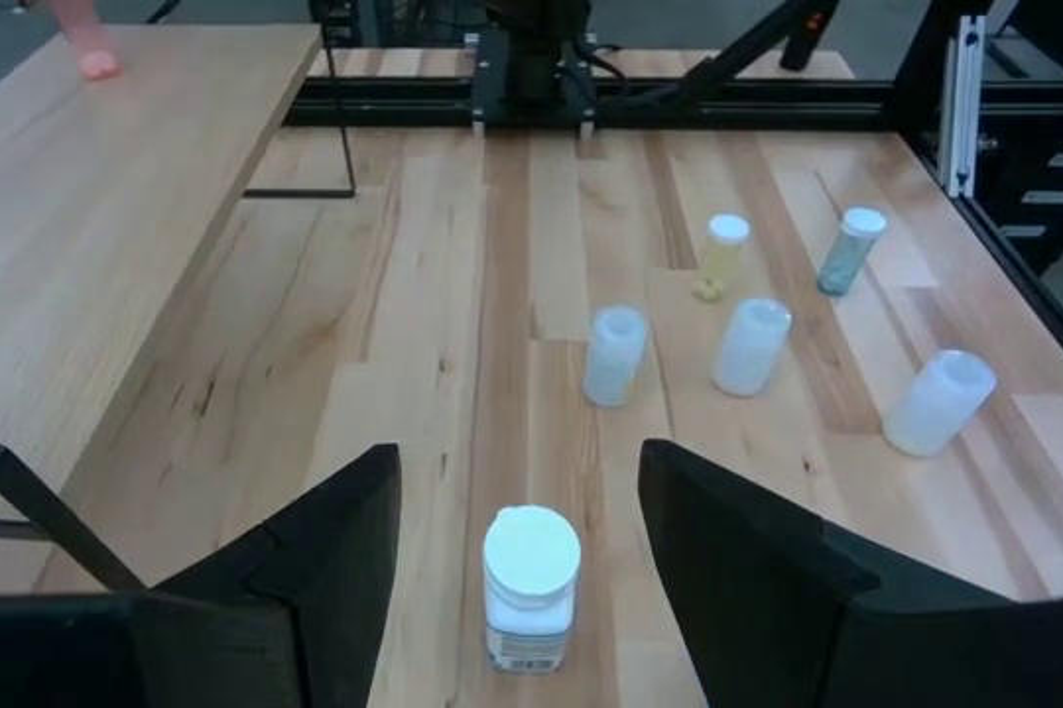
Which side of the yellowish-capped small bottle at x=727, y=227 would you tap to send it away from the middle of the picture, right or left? left
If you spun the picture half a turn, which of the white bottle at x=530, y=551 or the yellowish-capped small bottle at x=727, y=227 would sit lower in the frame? the yellowish-capped small bottle
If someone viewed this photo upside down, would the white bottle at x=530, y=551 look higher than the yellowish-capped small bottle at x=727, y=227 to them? yes
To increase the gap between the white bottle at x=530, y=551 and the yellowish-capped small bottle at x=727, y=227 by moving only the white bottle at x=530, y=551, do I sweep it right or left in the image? left
